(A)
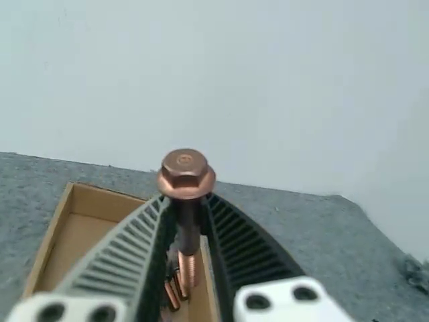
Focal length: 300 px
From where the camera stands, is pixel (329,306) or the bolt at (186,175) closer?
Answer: Pixel (329,306)
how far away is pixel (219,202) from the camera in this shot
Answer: 11.5 cm
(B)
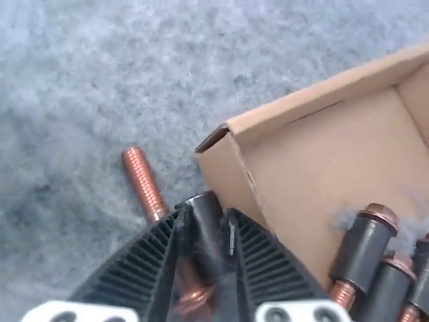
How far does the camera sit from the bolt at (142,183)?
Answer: 12.7 cm
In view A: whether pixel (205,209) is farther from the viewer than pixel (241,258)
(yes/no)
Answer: Yes
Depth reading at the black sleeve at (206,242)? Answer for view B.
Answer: 12.0 cm
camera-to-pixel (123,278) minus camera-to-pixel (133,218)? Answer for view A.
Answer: -2.5 cm
